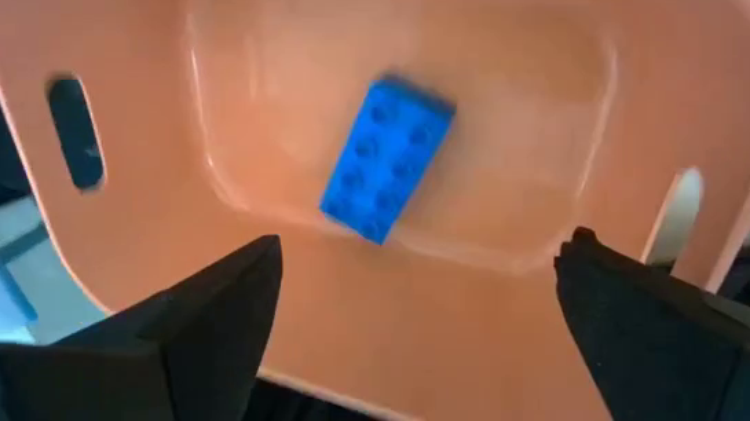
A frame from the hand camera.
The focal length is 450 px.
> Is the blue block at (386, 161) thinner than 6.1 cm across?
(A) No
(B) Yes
(B)
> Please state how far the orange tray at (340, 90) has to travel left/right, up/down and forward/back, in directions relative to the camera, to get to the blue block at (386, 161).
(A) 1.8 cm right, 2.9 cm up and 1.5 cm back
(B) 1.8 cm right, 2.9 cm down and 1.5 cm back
(B)
